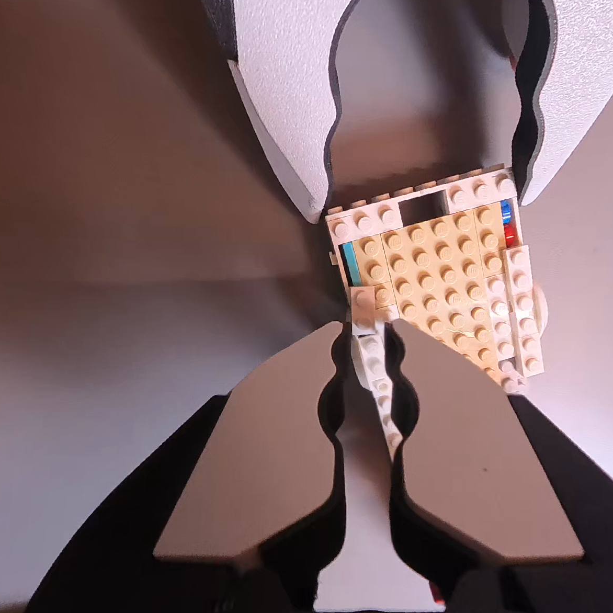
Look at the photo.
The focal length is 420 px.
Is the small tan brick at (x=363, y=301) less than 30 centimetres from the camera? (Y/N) Y
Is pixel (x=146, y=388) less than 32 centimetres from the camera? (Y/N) Y
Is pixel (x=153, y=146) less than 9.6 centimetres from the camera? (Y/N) N
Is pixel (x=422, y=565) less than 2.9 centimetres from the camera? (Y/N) N
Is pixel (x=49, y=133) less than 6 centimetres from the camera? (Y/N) N
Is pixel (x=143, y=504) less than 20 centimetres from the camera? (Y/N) Y
